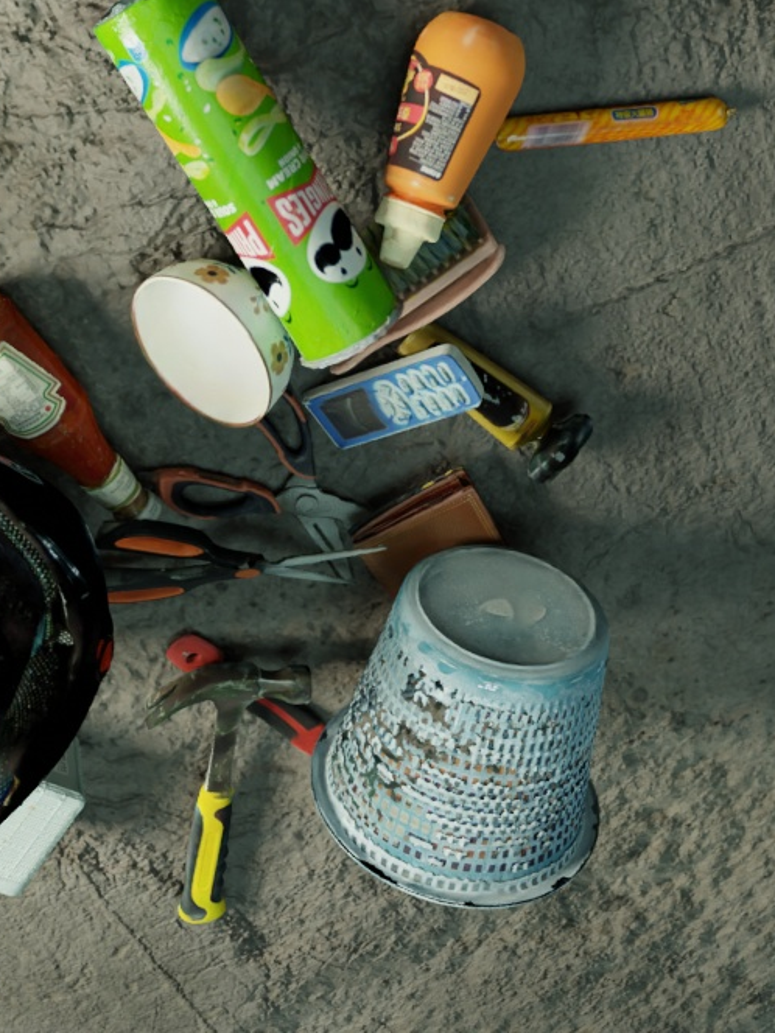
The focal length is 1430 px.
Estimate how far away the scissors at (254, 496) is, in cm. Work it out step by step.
Opposite edges: (255, 422), (349, 582)
True size parallel to the image plane ≈ 13.5 cm
Size in the image = √((349 - 255)² + (582 - 422)²) = 186 px
Depth = focal length × true size / size in the image = 1430 × 13.5 / 186 = 103.8 cm
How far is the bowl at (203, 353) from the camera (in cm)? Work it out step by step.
Opposite edges: (166, 267), (261, 420)
True size parallel to the image plane ≈ 11.5 cm
Size in the image = √((261 - 166)² + (420 - 267)²) = 180 px
Depth = focal length × true size / size in the image = 1430 × 11.5 / 180 = 91.4 cm
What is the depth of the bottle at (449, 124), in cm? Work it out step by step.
Opposite edges: (497, 23), (383, 264)
True size parallel to the image plane ≈ 15.8 cm
Size in the image = √((497 - 383)² + (264 - 23)²) = 267 px
Depth = focal length × true size / size in the image = 1430 × 15.8 / 267 = 84.6 cm
